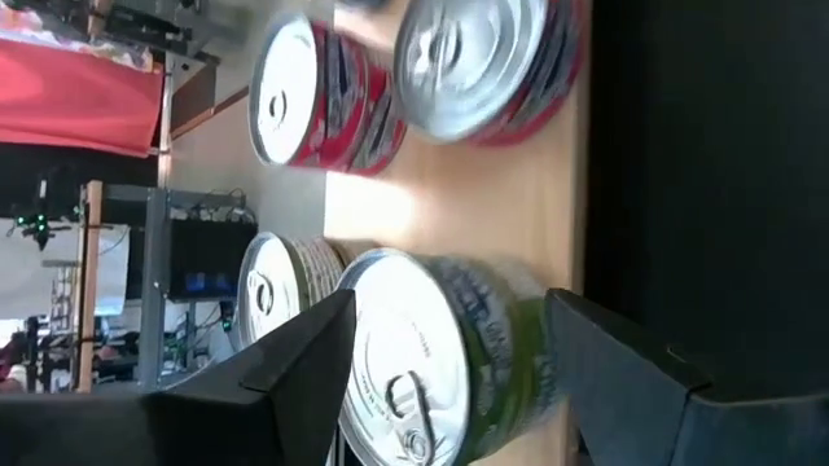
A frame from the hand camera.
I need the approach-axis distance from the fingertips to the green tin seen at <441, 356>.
1.5 cm

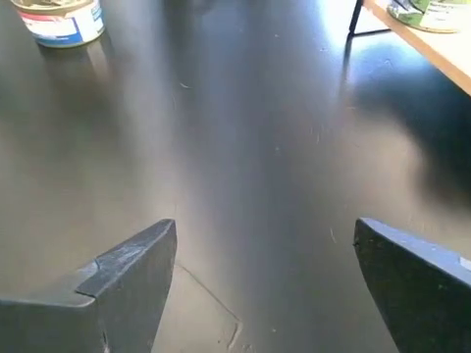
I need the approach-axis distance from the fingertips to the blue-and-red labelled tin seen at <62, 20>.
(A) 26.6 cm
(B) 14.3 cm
(A) 26.6 cm

